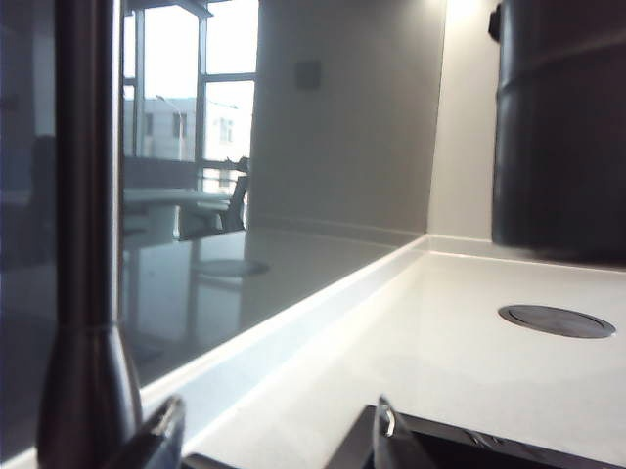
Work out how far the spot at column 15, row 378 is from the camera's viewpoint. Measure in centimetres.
24.0
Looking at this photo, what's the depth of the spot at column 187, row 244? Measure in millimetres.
362
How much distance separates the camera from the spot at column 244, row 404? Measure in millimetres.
413
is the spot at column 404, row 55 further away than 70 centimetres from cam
Yes.
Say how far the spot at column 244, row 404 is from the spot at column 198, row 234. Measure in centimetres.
16.6
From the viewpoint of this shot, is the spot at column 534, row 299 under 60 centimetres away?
No.
